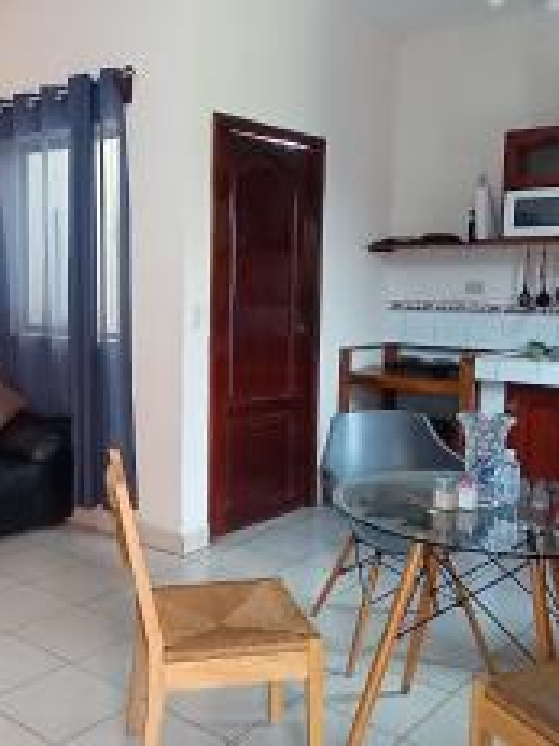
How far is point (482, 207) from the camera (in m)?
4.465
